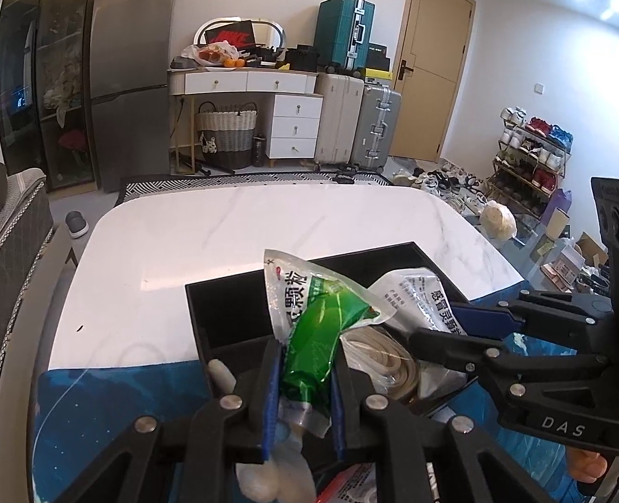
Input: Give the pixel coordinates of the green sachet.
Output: [320, 332]
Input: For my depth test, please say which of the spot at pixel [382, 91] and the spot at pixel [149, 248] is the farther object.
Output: The spot at pixel [382, 91].
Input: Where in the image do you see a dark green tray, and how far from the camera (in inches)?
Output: Not in frame.
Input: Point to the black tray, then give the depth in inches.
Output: [224, 304], 6.2 inches
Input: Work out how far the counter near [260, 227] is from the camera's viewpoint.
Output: 12.8 inches.
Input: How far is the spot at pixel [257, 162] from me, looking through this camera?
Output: 75.5 inches.
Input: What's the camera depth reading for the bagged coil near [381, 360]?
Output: 5.2 inches.
